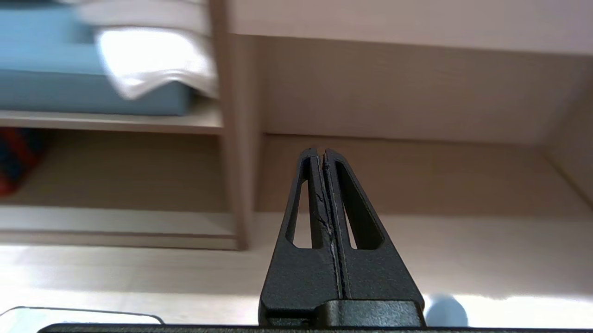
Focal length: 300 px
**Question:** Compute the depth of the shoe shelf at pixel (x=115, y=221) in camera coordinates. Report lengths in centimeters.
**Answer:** It's about 80.1 centimeters away.

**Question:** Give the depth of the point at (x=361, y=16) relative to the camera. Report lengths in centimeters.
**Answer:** The point at (x=361, y=16) sits about 42.1 centimeters away.

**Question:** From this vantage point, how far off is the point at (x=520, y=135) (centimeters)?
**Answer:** Maybe 126.4 centimeters.

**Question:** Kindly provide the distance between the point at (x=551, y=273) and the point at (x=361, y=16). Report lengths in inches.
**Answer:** That's roughly 36.5 inches.

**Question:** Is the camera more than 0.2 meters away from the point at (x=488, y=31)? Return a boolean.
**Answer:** true

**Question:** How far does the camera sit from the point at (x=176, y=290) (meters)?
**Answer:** It's roughly 0.753 meters from the lens.

